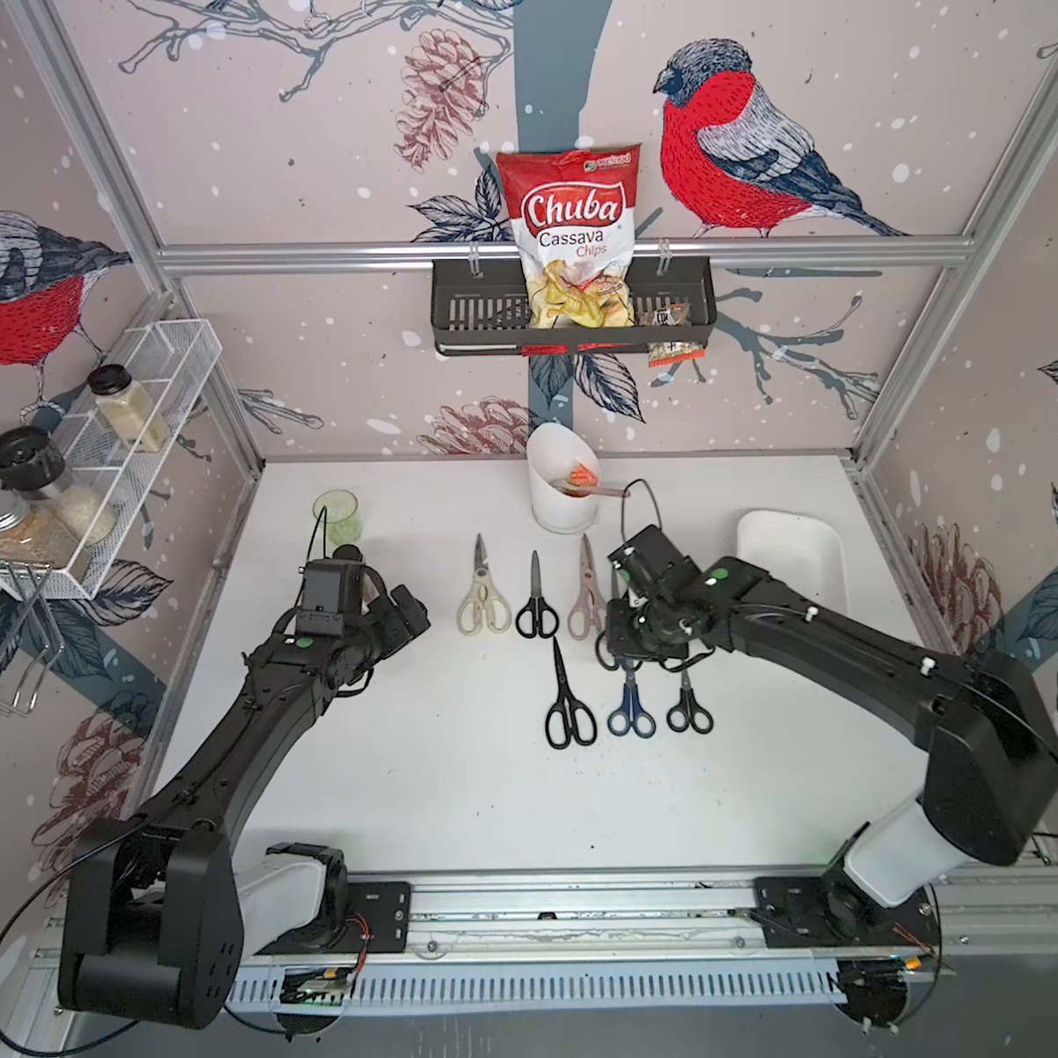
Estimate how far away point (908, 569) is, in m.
1.125
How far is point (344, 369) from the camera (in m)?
1.139
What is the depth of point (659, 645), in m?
0.723
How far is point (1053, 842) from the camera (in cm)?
84.1
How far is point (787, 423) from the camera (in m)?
1.245
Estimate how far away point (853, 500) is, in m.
1.179
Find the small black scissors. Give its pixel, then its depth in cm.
(539, 619), 100.2 cm
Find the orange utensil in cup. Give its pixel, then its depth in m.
(582, 480), 1.096 m
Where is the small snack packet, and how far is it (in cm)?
(661, 353), 91.1 cm
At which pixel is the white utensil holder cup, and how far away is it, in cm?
(564, 474), 112.9 cm
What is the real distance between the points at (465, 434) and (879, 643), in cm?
87.4
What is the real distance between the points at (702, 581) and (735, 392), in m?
0.682
